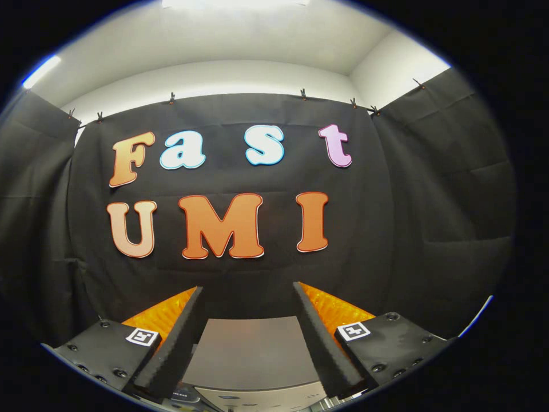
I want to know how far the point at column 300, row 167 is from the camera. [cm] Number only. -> 86.0
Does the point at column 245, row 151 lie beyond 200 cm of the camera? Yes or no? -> no
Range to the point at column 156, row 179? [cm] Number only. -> 74.2
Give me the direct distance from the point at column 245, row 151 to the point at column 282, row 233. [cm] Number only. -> 46.7
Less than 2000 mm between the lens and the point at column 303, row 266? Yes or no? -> yes
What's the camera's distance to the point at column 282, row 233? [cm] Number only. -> 81.1
